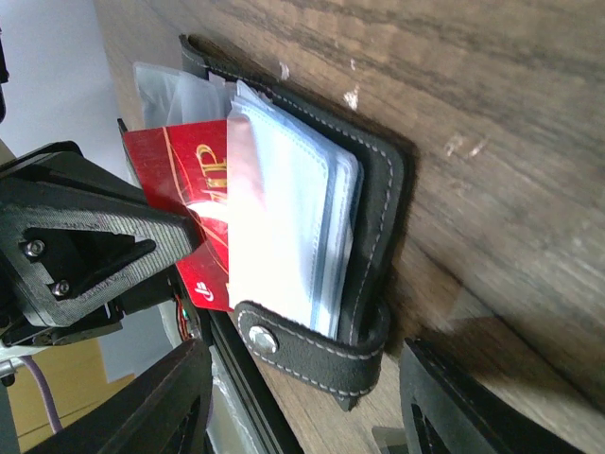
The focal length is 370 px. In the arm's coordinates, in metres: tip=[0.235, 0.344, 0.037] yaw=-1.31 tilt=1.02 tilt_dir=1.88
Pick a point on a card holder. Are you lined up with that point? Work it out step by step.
Card holder: at (341, 366)
Going straight down, the gripper lands at: (306, 360)
Error right in the picture ≈ 0.011 m
Error up in the picture ≈ 0.005 m
Picture right, in the arm's axes = (cos(yaw), sin(yaw)) = (cos(-1.31), sin(-1.31)) = (0.258, -0.966)
Picture up, in the arm's axes = (-sin(yaw), cos(yaw)) = (0.966, 0.258)
Move = error right × picture right + error up × picture up = 0.011 × (0.258, -0.966) + 0.005 × (0.966, 0.258) = (0.008, -0.009) m
New position = tip + move = (0.235, 0.344) + (0.008, -0.009) = (0.243, 0.335) m
Length of the move = √(0.008² + (-0.009)²) = 0.012 m
Lined up (within 0.02 m)? 0.012 < 0.02, so yes
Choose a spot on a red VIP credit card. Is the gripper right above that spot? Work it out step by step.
Red VIP credit card: at (180, 161)
Going straight down, the gripper lands at: (306, 360)
Error right in the picture ≈ -0.077 m
Error up in the picture ≈ 0.034 m
Picture right, in the arm's axes = (cos(yaw), sin(yaw)) = (cos(-1.31), sin(-1.31)) = (0.258, -0.966)
Picture up, in the arm's axes = (-sin(yaw), cos(yaw)) = (0.966, 0.258)
Move = error right × picture right + error up × picture up = -0.077 × (0.258, -0.966) + 0.034 × (0.966, 0.258) = (0.013, 0.083) m
New position = tip + move = (0.235, 0.344) + (0.013, 0.083) = (0.248, 0.427) m
Length of the move = √(0.013² + 0.083²) = 0.084 m
Lined up (within 0.02 m)? 0.084 ≥ 0.02, so no
